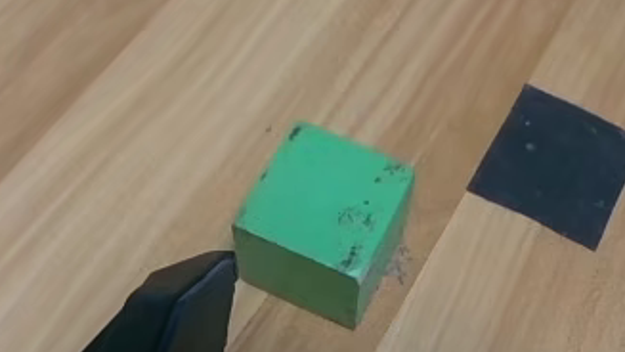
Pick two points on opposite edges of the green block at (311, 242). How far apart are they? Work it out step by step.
Physical span ≈ 5.2 cm
Endpoints: (285, 301), (356, 142)
Span in the image = √((356 - 285)² + (301 - 142)²) = 174 px
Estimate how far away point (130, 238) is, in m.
0.240
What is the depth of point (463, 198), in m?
0.255
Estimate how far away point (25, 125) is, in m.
0.255
